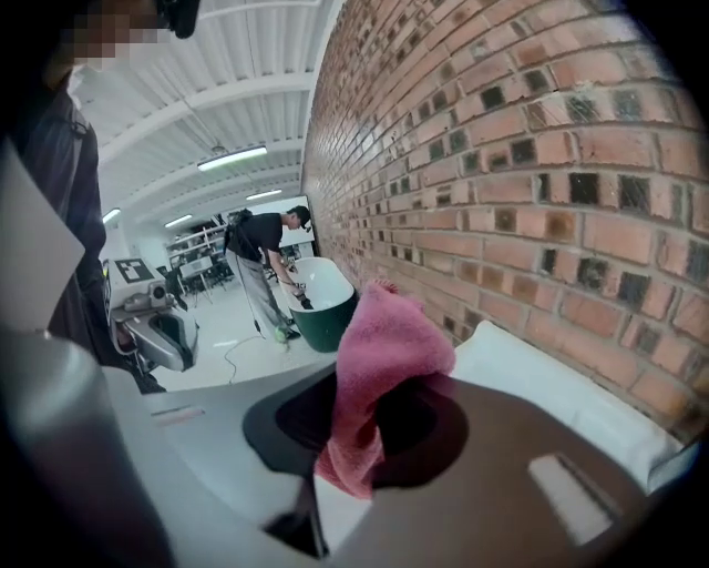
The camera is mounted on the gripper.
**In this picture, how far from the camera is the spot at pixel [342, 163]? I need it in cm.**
97.0 centimetres

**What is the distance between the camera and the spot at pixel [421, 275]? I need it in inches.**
21.5 inches

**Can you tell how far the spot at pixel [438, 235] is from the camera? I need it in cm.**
43.0 centimetres

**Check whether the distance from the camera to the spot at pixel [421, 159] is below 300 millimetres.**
no

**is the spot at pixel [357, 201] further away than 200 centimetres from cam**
no

